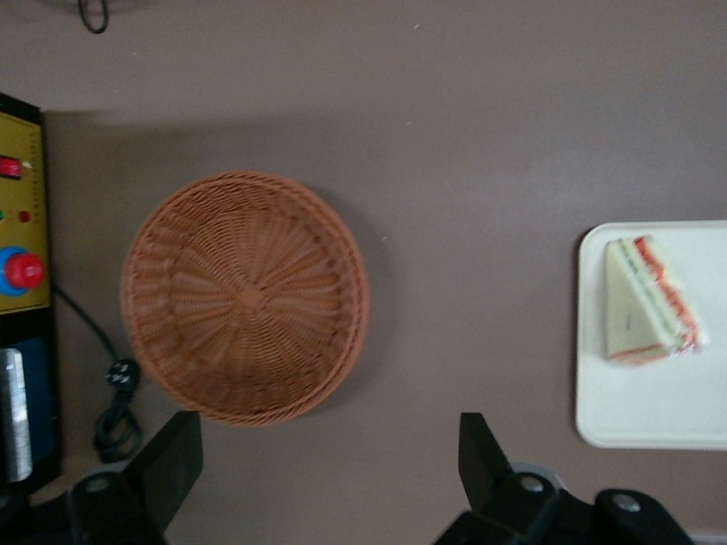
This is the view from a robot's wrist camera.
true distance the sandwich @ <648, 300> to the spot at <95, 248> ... 66.1 cm.
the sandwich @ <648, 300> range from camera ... 46.5 cm.
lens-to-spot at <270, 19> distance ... 52.8 cm.
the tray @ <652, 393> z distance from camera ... 51.7 cm.
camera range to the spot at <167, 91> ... 54.6 cm.
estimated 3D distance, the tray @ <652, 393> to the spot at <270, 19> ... 63.8 cm.
